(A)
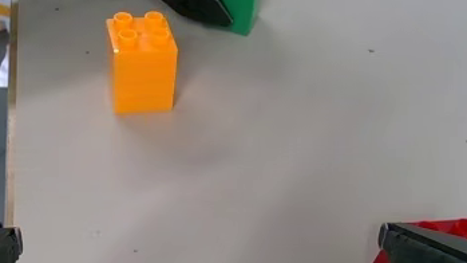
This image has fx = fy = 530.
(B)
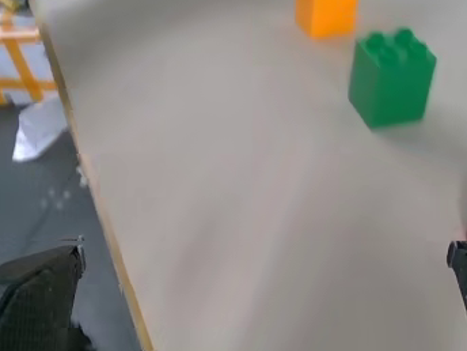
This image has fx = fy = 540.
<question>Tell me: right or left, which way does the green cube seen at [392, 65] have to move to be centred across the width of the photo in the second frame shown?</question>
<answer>left</answer>
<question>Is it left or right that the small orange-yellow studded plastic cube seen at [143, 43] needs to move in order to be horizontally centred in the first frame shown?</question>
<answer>right</answer>
